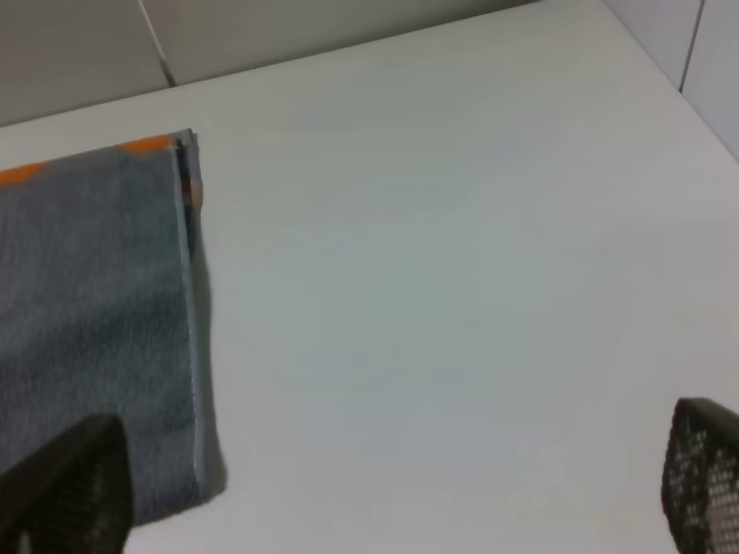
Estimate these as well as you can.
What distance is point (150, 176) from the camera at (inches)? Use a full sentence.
Seen from the camera, point (150, 176) lies at a depth of 21.8 in.

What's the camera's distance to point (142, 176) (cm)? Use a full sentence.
From the lens, point (142, 176) is about 55.5 cm away.

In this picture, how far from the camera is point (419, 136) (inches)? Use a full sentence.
The distance from the camera to point (419, 136) is 21.8 in.

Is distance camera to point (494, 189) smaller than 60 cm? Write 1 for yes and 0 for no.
1

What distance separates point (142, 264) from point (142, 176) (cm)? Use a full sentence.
Measured point to point, point (142, 264) and point (142, 176) are 9.7 cm apart.

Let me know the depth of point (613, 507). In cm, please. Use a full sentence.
The camera sees point (613, 507) at a depth of 36.0 cm.

